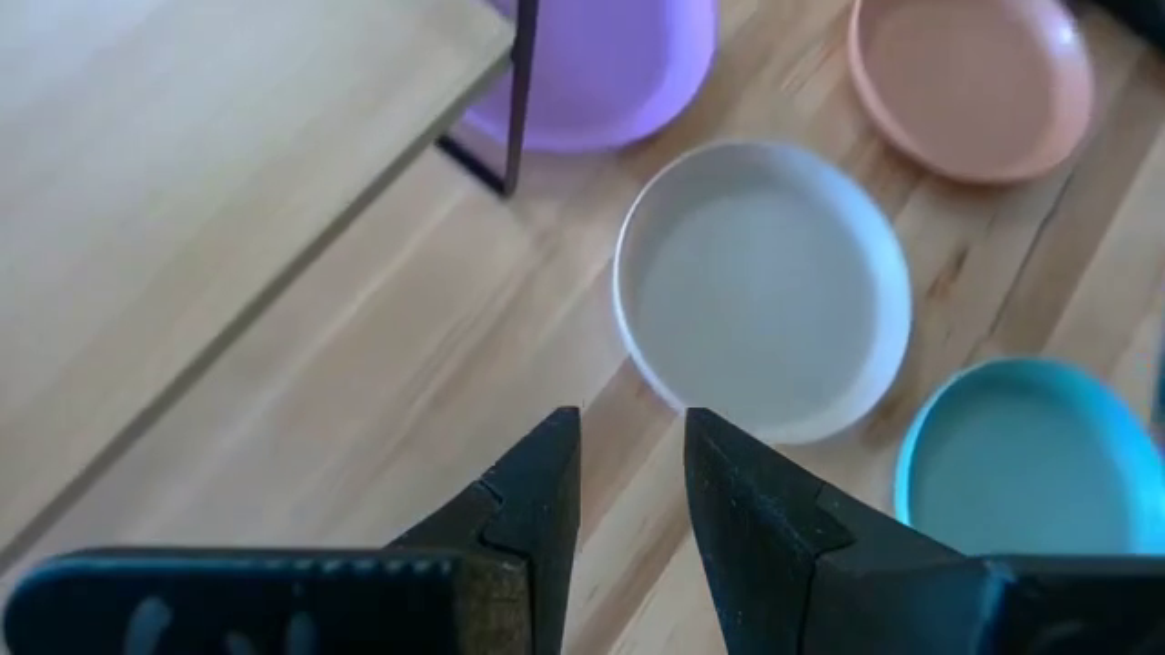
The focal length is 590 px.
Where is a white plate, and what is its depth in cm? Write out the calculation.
Position in the image: (761, 279)
Endpoints: (619, 236), (907, 339)
Apparent size = √((907 - 619)² + (339 - 236)²) = 306 px
True size ≈ 18.8 cm
Depth = focal length · true size / apparent size = 590 · 18.8 / 306 = 36.2 cm
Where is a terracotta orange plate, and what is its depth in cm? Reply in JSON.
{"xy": [972, 66], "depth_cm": 43.8}
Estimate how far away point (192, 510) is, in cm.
29.3
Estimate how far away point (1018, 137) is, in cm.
43.0
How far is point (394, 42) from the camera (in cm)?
20.3
